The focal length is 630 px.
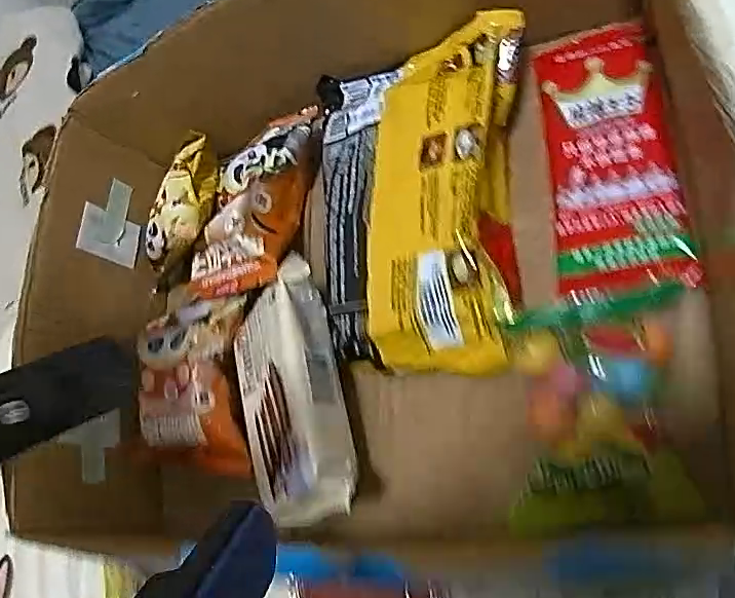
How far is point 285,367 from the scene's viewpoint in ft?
0.97

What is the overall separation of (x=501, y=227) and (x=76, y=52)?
1.62 m

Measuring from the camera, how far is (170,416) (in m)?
0.34

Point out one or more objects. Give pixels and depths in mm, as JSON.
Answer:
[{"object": "red packet", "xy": [613, 160], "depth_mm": 271}, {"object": "fruit candy bag", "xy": [592, 417], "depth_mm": 250}]

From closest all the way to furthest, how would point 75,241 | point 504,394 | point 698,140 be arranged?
1. point 698,140
2. point 504,394
3. point 75,241

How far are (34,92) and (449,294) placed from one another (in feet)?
5.15

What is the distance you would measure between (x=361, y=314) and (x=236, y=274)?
86 mm

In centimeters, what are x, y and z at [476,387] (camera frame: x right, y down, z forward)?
(5.0, 4.1, 28.6)

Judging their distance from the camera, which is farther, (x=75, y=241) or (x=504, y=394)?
(x=75, y=241)

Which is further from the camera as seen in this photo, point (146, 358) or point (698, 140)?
point (146, 358)

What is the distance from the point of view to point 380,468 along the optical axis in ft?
1.00

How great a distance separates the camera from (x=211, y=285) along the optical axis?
0.37 meters

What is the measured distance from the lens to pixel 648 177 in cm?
25.9

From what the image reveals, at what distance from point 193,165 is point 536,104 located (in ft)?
0.71

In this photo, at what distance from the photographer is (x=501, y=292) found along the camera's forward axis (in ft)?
0.87

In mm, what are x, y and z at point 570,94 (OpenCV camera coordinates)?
(98, -104, 293)

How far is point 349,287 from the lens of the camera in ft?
1.01

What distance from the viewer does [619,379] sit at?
24.7 cm
